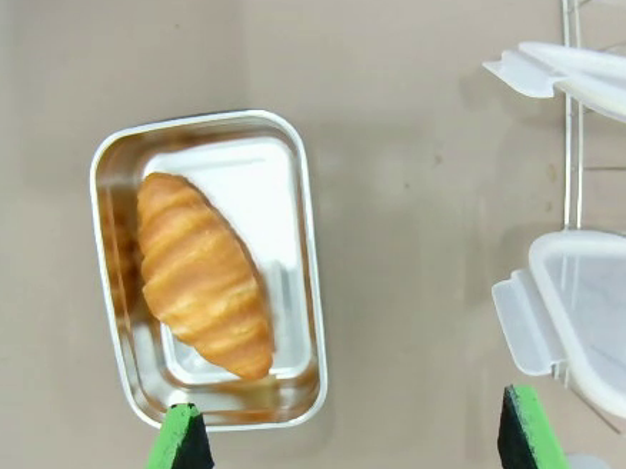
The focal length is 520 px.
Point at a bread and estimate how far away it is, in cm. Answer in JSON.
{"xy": [205, 290], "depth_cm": 29.5}
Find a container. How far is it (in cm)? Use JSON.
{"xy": [243, 158], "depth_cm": 32.0}
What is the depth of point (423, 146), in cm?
32.1
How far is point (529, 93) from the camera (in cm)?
19.2
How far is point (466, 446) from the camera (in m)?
0.368
